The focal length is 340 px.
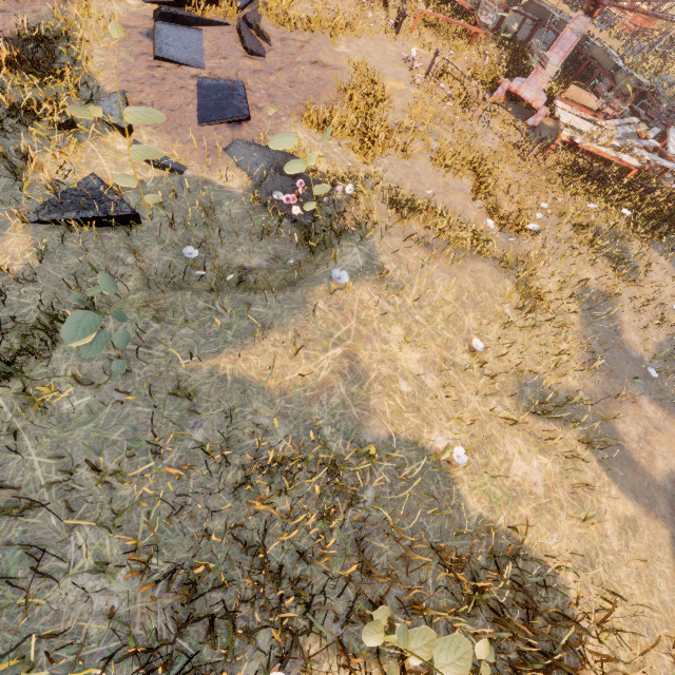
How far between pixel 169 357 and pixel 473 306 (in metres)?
4.78

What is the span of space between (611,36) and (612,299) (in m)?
24.9

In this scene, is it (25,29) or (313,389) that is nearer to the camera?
(313,389)

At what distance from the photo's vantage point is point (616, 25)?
21.0 m

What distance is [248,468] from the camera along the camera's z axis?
11.4 ft

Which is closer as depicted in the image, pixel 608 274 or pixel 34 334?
pixel 34 334

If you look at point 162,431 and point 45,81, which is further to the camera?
point 45,81

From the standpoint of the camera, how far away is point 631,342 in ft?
25.0

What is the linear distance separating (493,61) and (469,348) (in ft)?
42.7

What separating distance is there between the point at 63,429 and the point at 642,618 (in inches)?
276

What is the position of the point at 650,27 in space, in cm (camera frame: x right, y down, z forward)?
(2172, -2150, 2344)

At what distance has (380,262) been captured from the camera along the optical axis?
18.0ft

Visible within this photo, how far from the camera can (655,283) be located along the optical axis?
338 inches

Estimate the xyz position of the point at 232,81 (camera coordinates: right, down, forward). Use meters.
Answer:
(-2.40, -5.85, 7.72)

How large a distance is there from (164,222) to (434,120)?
305 inches

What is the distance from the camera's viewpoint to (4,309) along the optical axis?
4352mm

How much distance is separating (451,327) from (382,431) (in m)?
2.24

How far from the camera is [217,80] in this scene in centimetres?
763

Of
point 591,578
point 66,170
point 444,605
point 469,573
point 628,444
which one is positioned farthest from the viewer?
point 628,444

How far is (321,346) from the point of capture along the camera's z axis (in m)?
4.37

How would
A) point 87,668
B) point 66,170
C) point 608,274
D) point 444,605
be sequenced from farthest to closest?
point 608,274, point 66,170, point 444,605, point 87,668

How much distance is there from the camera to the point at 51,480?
296 cm

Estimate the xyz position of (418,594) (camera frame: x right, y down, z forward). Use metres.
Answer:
(0.83, 2.66, 3.49)
